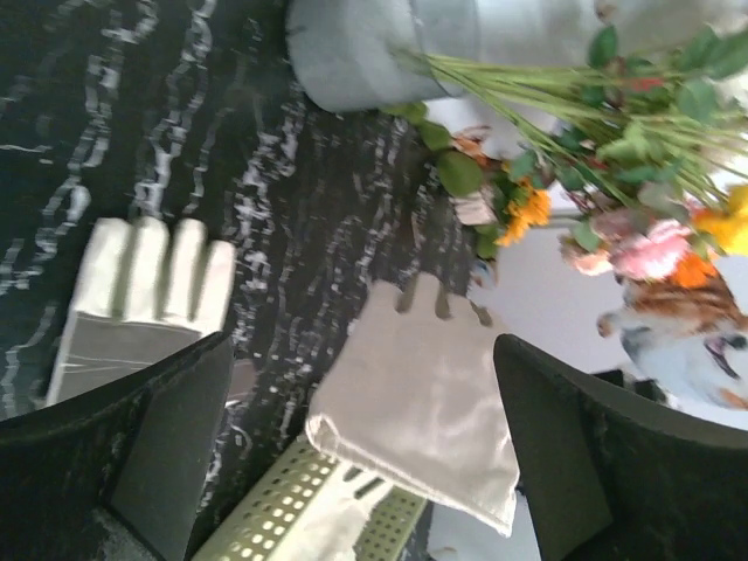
Prompt: How far is it from the fingertips to the white glove located at x=138, y=310? Answer in a sentence.
Response: Measured from the fingertips, the white glove located at x=138, y=310 is 28.8cm away.

Prompt: 1cm forward along the gripper axis — would that still leave it short of the fabric located at x=406, y=408? Yes or no?
Response: yes

Prompt: Which direction, left or right, aligns the end effector with the fabric located at x=406, y=408? Answer in a sentence.
Response: Relative to the end effector, the fabric located at x=406, y=408 falls on the right.

